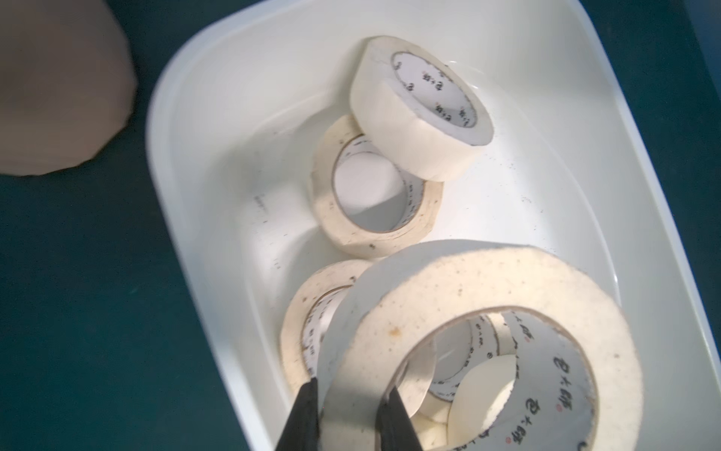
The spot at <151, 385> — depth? 8in
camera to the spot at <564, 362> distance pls 4in
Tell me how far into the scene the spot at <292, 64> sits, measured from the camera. 7in
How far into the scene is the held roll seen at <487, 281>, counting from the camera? 3in
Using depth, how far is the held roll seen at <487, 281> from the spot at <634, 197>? 9in
